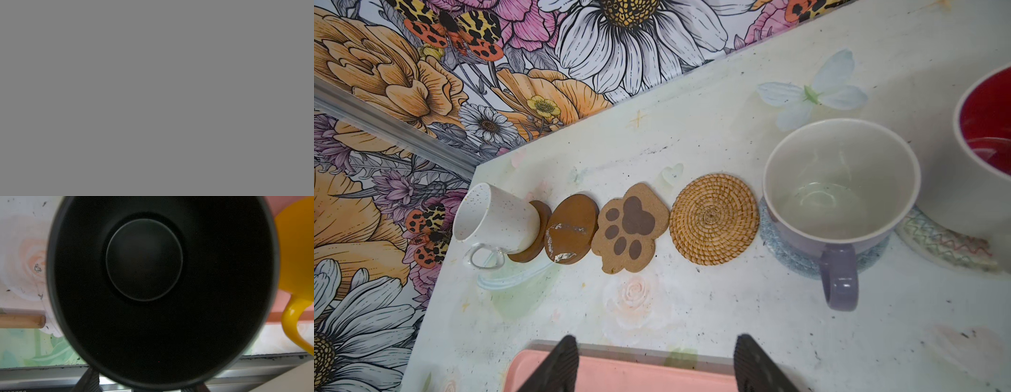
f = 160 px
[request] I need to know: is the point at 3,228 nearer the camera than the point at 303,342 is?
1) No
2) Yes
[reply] 2
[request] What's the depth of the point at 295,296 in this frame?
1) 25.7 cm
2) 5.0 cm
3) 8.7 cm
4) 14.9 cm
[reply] 4
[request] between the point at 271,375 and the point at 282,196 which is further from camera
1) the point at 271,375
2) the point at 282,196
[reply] 1
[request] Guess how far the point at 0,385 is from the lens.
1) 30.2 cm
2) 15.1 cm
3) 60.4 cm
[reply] 2
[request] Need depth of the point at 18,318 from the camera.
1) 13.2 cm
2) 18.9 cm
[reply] 1
